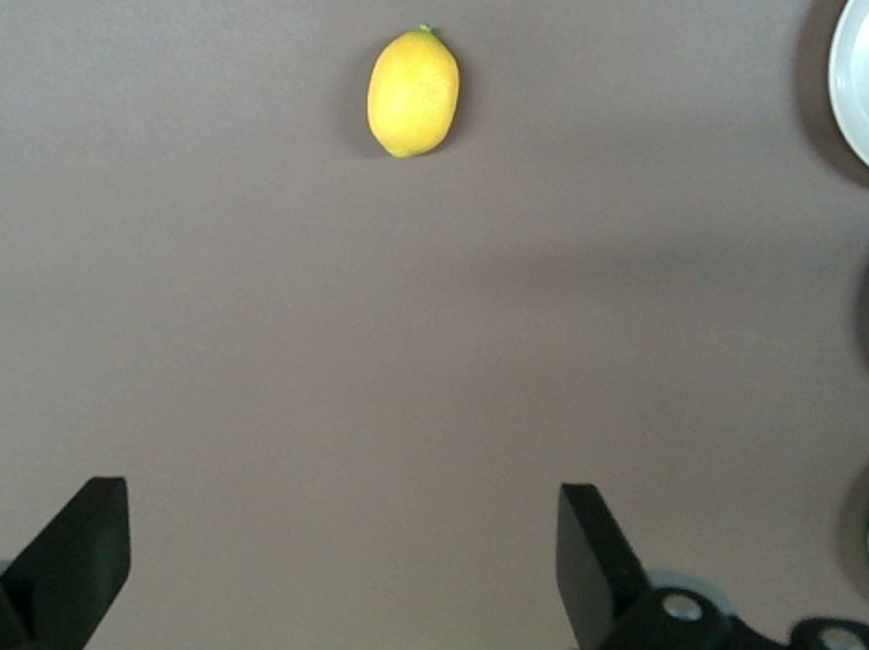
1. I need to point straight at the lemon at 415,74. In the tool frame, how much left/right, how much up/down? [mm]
27 mm to the right / 147 mm up.
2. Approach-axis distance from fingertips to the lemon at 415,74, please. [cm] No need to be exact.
About 34 cm.
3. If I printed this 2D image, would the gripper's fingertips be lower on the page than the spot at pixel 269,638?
No.
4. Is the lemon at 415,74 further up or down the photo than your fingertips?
Up.
